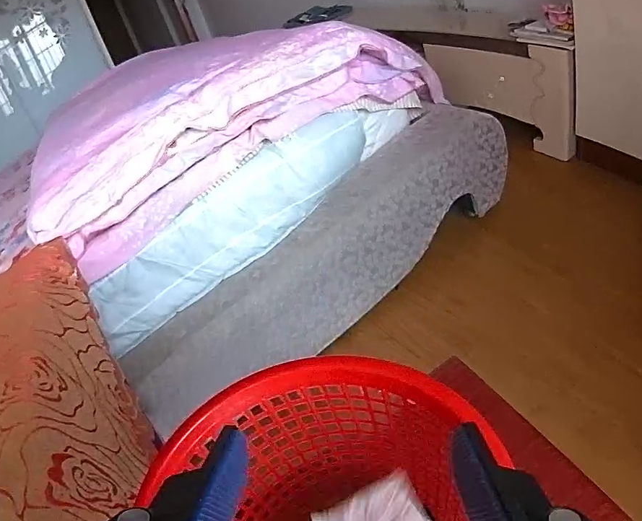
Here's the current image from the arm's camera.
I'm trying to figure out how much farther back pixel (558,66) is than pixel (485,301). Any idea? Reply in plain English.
The depth of pixel (558,66) exceeds that of pixel (485,301) by 16.6 cm.
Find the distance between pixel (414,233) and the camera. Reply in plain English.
In camera coordinates, pixel (414,233) has a depth of 97.9 cm.
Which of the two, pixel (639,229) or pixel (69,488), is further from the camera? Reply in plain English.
Between pixel (639,229) and pixel (69,488), the one lying at greater depth is pixel (639,229).
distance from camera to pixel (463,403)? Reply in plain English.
Measured from the camera, pixel (463,403) is 20.2 cm away.
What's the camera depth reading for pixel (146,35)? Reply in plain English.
Along the camera's viewing axis, pixel (146,35) is 329.0 cm out.
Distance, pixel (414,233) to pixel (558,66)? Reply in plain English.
The direct distance between pixel (414,233) and pixel (558,66) works out to 73.2 cm.
